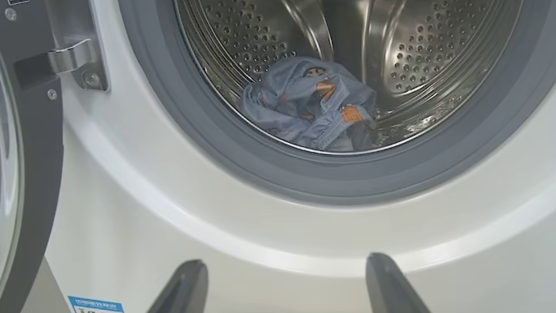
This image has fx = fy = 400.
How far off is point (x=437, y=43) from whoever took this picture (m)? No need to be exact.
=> 0.54 meters.
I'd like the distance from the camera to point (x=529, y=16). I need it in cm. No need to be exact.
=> 28 centimeters.
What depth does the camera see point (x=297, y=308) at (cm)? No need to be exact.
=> 42 centimeters.
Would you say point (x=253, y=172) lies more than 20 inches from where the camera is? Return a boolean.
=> False
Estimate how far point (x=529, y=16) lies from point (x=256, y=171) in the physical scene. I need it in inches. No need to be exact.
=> 9 inches.
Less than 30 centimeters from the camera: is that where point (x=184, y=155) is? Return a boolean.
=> False
